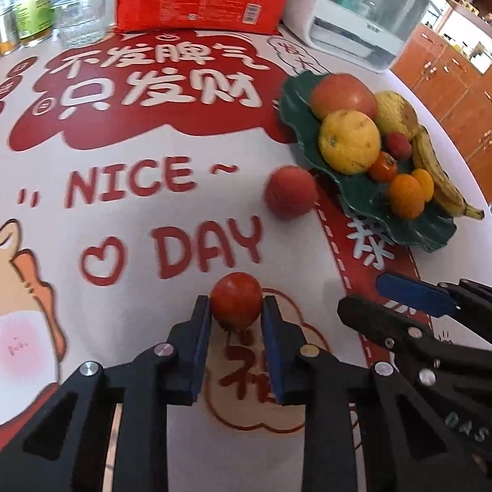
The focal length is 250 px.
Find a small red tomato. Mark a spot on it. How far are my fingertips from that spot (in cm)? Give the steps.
Where the fingertips would meet: at (231, 305), depth ≈ 13.1 cm
Small red tomato: at (236, 299), depth ≈ 11.1 cm
Ahead = object depth - fingertip depth = 11.1 - 13.1 = -2.0 cm
Right of the fingertips ≈ 0.2 cm
Down from the fingertips ≈ -0.8 cm
Straight-line distance = sqrt(ahead^2 + right^2 + down^2) = sqrt((-2.0)^2 + 0.2^2 + (-0.8)^2) = 2.2 cm
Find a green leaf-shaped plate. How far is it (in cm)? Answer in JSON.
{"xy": [367, 194], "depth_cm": 18.8}
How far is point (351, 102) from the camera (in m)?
0.176
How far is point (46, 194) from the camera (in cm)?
13.5
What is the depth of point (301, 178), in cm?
14.4
